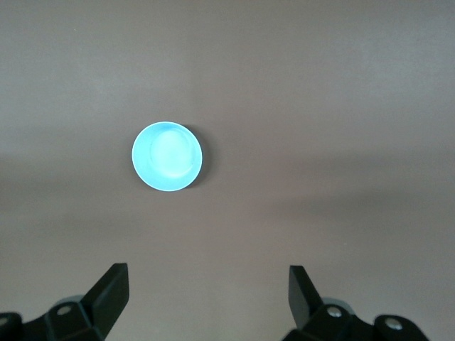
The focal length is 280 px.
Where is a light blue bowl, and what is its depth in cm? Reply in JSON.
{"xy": [166, 155], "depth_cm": 50.4}
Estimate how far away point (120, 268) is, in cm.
14.1
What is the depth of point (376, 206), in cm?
51.8
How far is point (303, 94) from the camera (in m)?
0.478
